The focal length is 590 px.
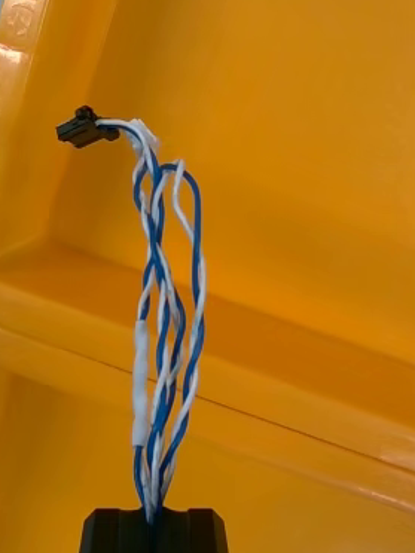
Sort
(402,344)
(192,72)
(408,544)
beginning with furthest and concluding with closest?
(408,544), (402,344), (192,72)

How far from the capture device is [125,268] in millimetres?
263

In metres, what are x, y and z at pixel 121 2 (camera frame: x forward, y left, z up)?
(0.239, 0.036, 0.116)

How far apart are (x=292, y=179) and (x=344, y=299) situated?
57 mm

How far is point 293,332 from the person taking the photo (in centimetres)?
26.0

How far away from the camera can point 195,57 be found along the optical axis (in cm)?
24.4

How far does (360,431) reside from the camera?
0.206 m

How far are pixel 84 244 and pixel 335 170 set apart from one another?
0.114 m

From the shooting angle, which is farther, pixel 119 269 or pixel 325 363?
pixel 119 269

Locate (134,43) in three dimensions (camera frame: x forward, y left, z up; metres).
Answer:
(0.243, 0.031, 0.099)

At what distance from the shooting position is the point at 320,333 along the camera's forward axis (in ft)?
0.871

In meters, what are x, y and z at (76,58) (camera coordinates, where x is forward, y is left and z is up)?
(0.232, 0.053, 0.089)

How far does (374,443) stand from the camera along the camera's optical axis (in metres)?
0.206

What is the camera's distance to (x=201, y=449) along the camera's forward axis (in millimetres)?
280

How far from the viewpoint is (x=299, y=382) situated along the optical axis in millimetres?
209

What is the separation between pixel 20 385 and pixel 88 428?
0.039 meters

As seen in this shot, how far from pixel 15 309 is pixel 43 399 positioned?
0.299 feet

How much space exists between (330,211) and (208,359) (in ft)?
0.304

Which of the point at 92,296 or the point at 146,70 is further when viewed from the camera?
the point at 146,70

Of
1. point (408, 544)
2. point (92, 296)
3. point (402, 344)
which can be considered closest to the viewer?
point (92, 296)

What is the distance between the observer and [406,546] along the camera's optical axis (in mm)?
287

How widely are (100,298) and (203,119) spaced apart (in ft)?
0.293
